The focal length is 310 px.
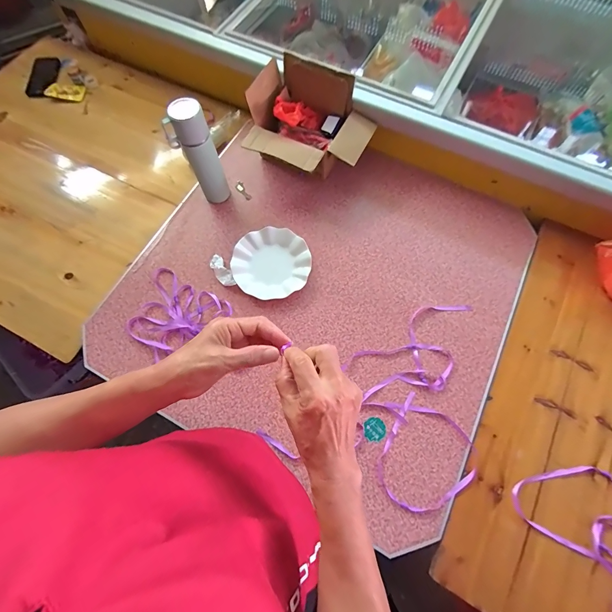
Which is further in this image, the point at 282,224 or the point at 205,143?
the point at 282,224

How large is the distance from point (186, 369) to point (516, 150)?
86.2cm

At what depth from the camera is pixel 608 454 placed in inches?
23.80

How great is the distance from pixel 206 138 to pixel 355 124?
35.6 centimetres

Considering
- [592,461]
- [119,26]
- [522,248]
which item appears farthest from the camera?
[119,26]

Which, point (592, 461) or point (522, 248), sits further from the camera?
point (522, 248)

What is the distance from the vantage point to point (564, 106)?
1.011m

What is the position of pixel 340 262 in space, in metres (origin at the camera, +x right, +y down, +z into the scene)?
(0.084, -0.104, 0.749)

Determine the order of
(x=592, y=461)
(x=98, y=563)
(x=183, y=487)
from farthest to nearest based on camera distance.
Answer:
(x=592, y=461), (x=183, y=487), (x=98, y=563)

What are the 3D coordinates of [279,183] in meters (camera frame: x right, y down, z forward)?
(-0.071, -0.327, 0.830)

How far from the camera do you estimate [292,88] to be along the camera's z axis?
0.761 meters

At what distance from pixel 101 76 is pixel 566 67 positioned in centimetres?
159.0

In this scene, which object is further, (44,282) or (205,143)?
(44,282)

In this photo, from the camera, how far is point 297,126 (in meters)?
0.783

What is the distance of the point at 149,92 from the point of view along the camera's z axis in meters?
1.013

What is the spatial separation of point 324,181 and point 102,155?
69.1cm

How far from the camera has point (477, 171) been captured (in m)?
0.775

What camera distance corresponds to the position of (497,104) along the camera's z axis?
109.6cm

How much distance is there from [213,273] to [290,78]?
50.3 cm

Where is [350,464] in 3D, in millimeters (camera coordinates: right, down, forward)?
(44, 159, 312)

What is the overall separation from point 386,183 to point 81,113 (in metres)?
0.968

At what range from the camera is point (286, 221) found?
790 millimetres

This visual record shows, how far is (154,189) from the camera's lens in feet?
3.003
